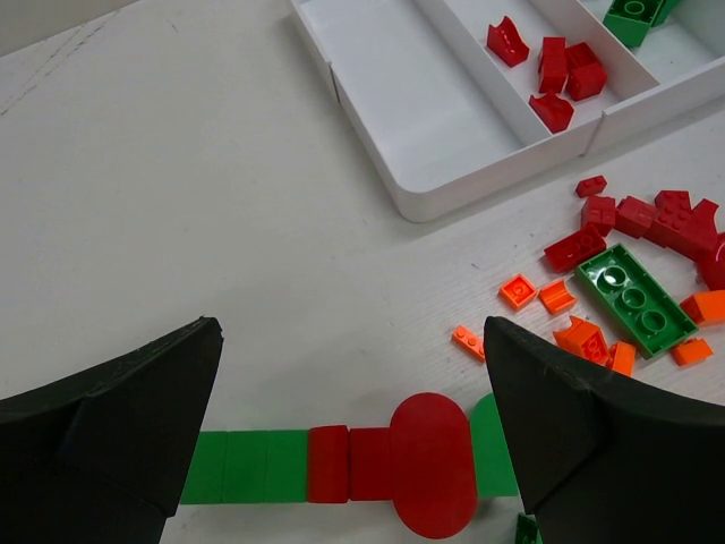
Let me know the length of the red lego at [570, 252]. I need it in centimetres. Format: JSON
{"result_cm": 3.3}
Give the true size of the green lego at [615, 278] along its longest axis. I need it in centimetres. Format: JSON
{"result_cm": 6.3}
